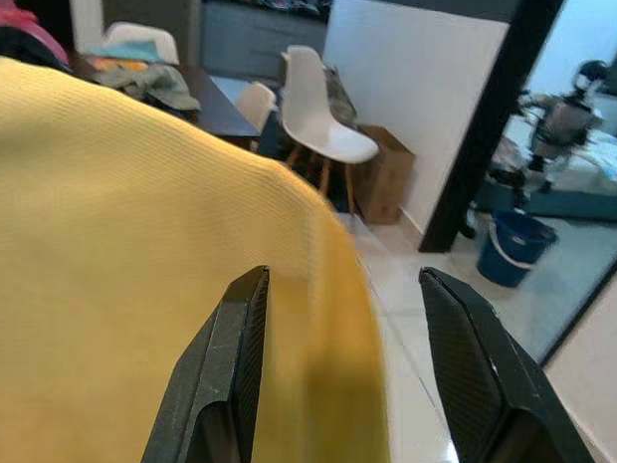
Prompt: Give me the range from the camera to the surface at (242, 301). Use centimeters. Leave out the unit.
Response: 8.7

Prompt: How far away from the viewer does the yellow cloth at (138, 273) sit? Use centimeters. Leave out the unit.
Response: 11.7

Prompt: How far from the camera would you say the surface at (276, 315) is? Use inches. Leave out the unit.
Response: 4.2

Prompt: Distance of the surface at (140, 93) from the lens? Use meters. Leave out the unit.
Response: 0.870

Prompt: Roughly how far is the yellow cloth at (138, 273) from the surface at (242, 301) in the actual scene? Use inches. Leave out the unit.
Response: 1.8

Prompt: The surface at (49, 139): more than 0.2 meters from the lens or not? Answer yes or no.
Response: No

